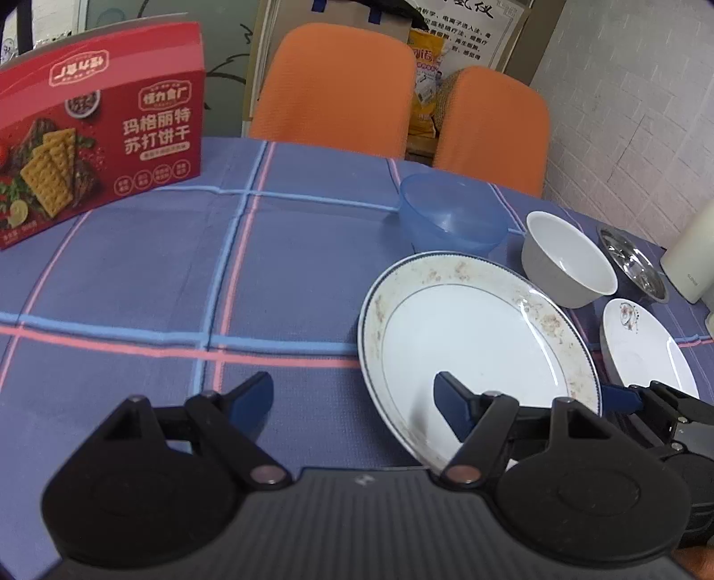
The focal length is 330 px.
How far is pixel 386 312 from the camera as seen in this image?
0.20 metres

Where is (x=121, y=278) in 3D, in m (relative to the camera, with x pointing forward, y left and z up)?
(0.181, 0.168, 0.012)

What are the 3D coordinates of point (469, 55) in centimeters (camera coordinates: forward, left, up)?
(99.5, -39.4, 93.3)

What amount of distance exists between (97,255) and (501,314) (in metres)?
0.31

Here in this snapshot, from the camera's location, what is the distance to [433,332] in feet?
0.70

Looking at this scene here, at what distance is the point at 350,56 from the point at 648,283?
74.1cm

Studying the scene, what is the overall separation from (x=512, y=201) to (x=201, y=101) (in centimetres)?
39.2

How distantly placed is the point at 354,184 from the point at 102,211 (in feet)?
0.81

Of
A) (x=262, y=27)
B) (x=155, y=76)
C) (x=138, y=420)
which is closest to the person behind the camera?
(x=138, y=420)

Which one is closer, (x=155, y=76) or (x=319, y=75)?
(x=155, y=76)

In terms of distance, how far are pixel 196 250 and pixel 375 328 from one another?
0.461 feet

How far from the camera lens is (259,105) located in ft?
2.16

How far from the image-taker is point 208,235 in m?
0.23

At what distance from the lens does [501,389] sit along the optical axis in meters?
0.20

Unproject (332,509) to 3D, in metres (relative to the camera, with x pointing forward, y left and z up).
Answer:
(0.050, 0.006, -0.038)

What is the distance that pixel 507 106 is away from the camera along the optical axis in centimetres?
75.4

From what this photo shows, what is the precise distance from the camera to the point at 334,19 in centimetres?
72.6

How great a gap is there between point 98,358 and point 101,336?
16 mm

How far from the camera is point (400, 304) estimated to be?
0.21 metres

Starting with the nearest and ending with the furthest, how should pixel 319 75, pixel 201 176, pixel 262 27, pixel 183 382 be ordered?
pixel 183 382 → pixel 201 176 → pixel 319 75 → pixel 262 27

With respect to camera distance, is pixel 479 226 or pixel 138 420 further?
pixel 479 226

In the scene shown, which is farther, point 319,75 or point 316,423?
point 319,75

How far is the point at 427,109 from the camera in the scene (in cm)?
103.8
